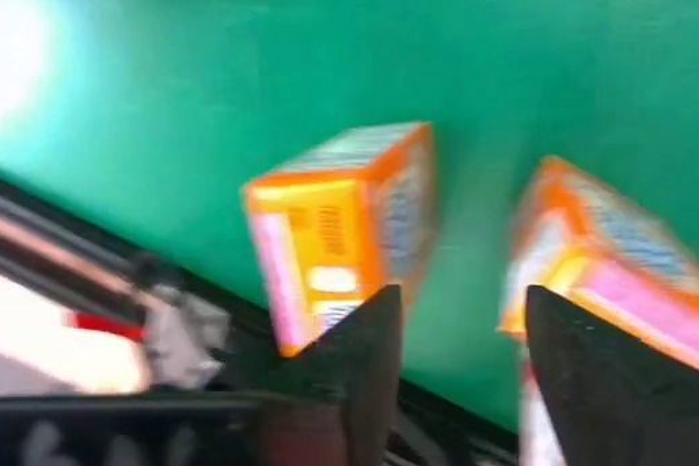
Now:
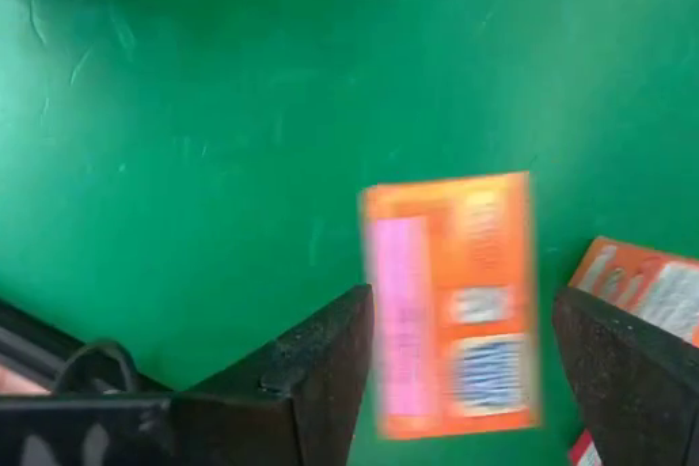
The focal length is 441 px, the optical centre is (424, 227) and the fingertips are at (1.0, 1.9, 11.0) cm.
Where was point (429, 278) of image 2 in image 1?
[295, 258]
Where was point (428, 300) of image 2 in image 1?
[296, 272]
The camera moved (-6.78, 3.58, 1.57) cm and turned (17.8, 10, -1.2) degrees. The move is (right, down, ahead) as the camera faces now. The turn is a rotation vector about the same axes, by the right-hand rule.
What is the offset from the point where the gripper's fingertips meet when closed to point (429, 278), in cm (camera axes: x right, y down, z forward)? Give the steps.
In image 1: (295, 258)
Lens distortion: small
Corrected for the turn = (295, 258) rotated by (-17.8, -10, 1.2) degrees = (189, 408)
Shift in x = 189 − 429 = -240 px
Pixels from centre = 189 − 424 = -235 px
Depth = (focal length × move right − pixels from centre × move ahead) / shift = (441 × (-6.78) − (-235) × 1.57) / (-240) = (-2989.98 − (-368.95)) / (-240) = -2621.03 / (-240) = 10.9 cm
Right of the camera = (x − centre x) × depth / focal length = (429 − 424) × 10.9 / 441 = 0.1 cm
Down from the camera = (y − centre y) × depth / focal length = (278 − 227) × 10.9 / 441 = 1.3 cm
From the fingertips = (right, down, depth) − fingertips = (0.1, 1.3, 10.9) − (1.0, 1.9, 11.0) = (-0.9, -0.6, -0.1) cm
If I closed now, would that point be between the fingertips? yes
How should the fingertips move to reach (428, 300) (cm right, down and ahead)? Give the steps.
In image 1: (296, 272)
Lens distortion: small
Corrected for the turn = (296, 272) rotated by (-17.8, -10, 1.2) degrees = (188, 425)
Shift in x = 188 − 428 = -240 px
Pixels from centre = 188 − 424 = -236 px
Depth = (focal length × move right − pixels from centre × move ahead) / shift = (441 × (-6.78) − (-236) × 1.57) / (-240) = (-2989.98 − (-370.52)) / (-240) = -2619.46 / (-240) = 10.9 cm
Right of the camera = (x − centre x) × depth / focal length = (428 − 424) × 10.9 / 441 = 0.1 cm
Down from the camera = (y − centre y) × depth / focal length = (300 − 227) × 10.9 / 441 = 1.8 cm
From the fingertips = (right, down, depth) − fingertips = (0.1, 1.8, 10.9) − (1.0, 1.9, 11.0) = (-0.9, -0.1, -0.1) cm
If I closed now, would that point be between the fingertips? yes
